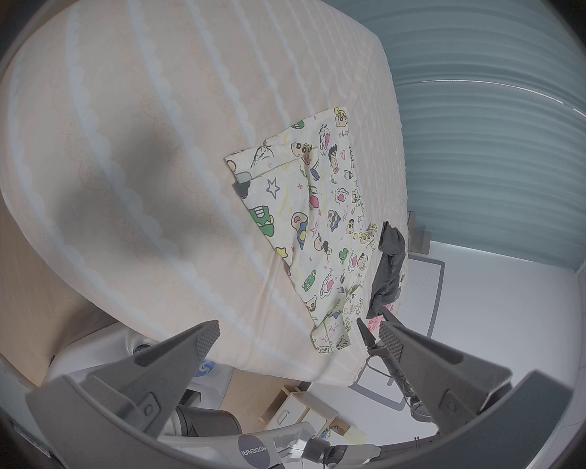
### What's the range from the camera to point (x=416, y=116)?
I'd say 0.958 m.

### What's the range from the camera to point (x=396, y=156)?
I'd say 0.843 m.

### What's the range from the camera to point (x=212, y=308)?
I'd say 0.192 m.

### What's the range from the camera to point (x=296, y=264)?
I'd say 0.265 m.

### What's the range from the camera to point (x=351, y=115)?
I'd say 0.384 m.

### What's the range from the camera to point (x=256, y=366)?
I'd say 0.268 m.

